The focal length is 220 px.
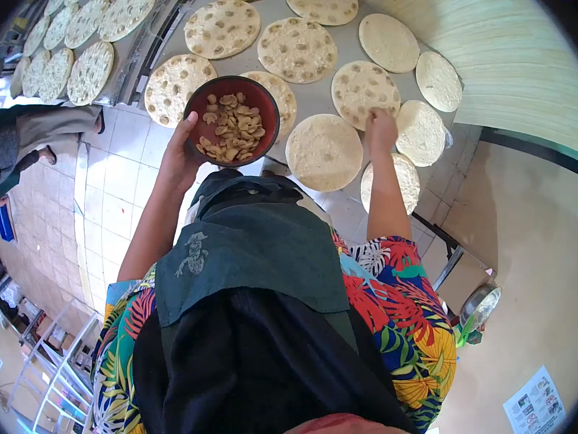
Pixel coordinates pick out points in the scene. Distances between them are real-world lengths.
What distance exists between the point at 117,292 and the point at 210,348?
0.23 meters

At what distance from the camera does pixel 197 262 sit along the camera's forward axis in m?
0.20

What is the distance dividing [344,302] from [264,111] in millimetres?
314

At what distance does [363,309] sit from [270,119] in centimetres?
30.1

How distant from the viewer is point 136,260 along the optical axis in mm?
281

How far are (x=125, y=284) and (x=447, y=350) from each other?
413 millimetres

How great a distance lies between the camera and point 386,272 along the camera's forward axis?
0.919 feet

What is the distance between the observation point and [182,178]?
0.30 metres

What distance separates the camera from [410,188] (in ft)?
1.91

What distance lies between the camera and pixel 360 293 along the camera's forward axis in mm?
197

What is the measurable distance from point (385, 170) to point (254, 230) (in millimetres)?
318

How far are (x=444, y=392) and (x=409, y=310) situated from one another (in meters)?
0.10

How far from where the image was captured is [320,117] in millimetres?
518

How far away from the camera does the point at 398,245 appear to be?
12.25 inches

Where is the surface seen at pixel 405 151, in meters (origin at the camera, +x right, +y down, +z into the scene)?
(0.338, -0.192, 0.561)

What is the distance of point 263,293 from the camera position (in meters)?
0.17

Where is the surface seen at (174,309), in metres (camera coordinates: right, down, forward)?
(-0.101, 0.081, 0.165)

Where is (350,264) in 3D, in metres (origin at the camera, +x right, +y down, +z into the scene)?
(0.070, 0.053, 0.242)
